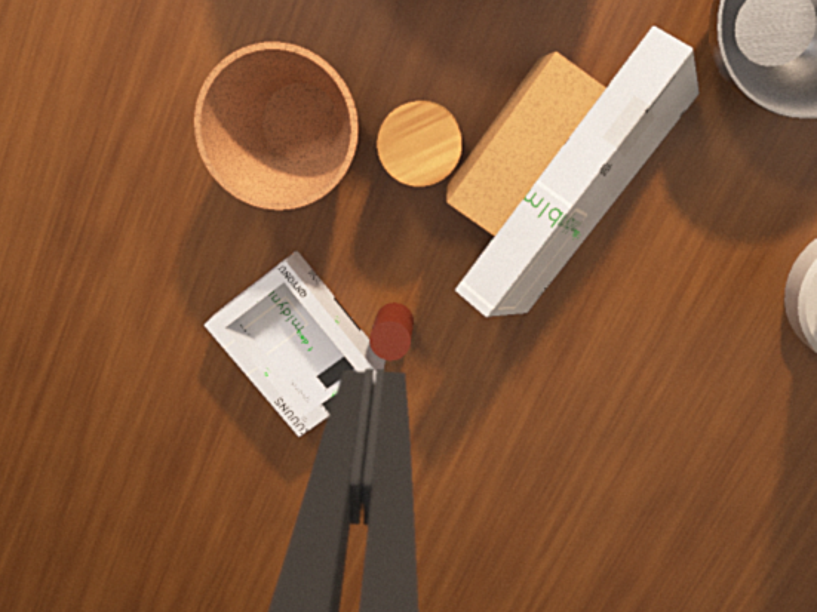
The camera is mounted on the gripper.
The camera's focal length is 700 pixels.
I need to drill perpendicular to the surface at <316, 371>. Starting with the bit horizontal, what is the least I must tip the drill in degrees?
90
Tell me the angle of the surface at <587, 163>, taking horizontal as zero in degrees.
26
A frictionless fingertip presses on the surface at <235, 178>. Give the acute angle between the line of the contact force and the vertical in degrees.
80
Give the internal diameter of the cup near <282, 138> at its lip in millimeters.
80
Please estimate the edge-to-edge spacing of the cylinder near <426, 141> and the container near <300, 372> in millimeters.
85
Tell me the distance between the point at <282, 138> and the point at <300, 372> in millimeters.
151
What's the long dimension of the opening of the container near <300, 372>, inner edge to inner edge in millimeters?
74
